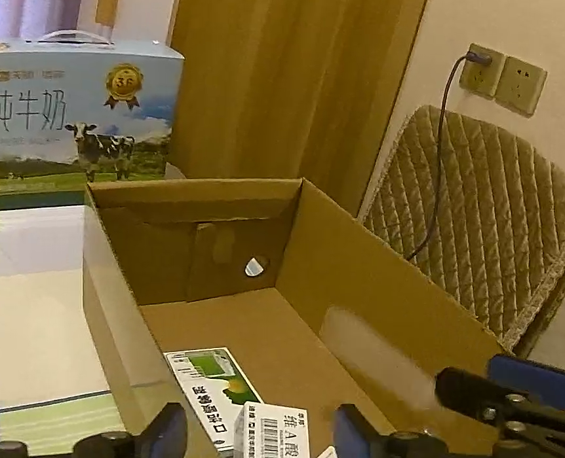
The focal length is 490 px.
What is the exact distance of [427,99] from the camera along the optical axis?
3.046ft

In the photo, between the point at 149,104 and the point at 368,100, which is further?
the point at 368,100

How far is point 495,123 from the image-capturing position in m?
0.806

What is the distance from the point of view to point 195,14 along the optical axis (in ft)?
2.255

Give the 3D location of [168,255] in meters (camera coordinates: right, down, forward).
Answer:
(-0.103, 0.023, 0.433)

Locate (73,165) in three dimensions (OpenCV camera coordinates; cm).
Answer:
(-25.6, -8.5, 56.3)

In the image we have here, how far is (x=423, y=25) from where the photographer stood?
917 millimetres

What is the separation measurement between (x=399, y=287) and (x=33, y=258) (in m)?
0.370

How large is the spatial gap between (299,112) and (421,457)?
2.745 ft

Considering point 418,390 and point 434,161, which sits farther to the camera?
point 434,161

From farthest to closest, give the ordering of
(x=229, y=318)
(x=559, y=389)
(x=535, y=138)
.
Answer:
(x=535, y=138) > (x=229, y=318) > (x=559, y=389)

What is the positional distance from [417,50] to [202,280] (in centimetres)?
72.7

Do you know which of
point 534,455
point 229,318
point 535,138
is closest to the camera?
point 534,455

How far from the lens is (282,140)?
89.5 cm

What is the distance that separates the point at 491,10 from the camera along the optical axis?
0.780 m

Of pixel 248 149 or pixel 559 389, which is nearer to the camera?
pixel 559 389

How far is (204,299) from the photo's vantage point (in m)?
0.479

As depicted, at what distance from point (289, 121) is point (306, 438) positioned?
697 mm

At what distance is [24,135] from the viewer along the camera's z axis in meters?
0.512

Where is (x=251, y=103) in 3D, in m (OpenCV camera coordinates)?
(-0.052, -0.218, 0.818)

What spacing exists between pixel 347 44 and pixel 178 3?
1.100 feet

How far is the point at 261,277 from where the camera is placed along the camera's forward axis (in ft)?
1.680

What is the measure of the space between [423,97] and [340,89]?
17.5 cm
